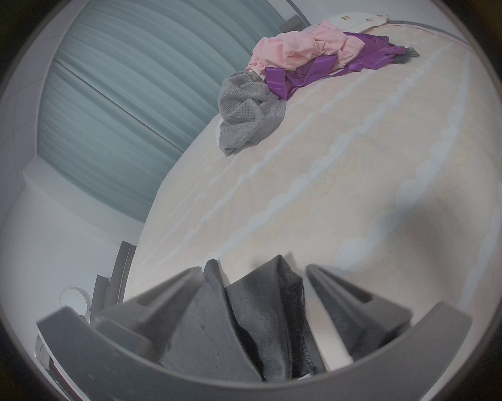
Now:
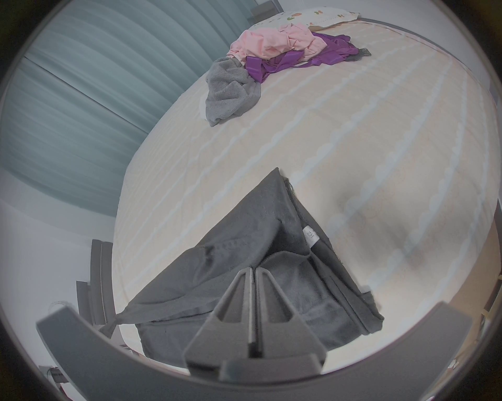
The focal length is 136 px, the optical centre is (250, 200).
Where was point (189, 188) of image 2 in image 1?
[189, 232]
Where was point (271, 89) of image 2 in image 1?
[297, 106]
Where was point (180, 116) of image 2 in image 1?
[207, 139]
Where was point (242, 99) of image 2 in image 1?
[257, 122]
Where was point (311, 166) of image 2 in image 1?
[351, 261]
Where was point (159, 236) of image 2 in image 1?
[159, 272]
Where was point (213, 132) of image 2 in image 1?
[225, 164]
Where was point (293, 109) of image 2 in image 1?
[328, 134]
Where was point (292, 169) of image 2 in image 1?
[315, 258]
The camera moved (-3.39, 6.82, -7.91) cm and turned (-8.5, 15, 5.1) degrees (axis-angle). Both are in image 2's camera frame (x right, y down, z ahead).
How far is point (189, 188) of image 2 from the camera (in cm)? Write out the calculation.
Same point in image 1: (189, 232)
Lens distortion: small
With the camera's turn undone = (189, 232) rotated by (8.5, -15, -5.1) degrees = (145, 222)
Parallax in x = 145 - 189 = -44 px
Pixels from centre = 145 - 250 = -105 px
Depth = (focal length · move right - pixels from centre · move ahead) / parallax = (136 · (-3.39) - (-105) · (-7.91)) / (-44) = (-461.04 - 830.55) / (-44) = -1291.59 / (-44) = 29.4 cm
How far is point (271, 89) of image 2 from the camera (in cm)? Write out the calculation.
Same point in image 1: (297, 106)
Lens distortion: too large to triangulate
Depth by eye ≈ 27.0 cm
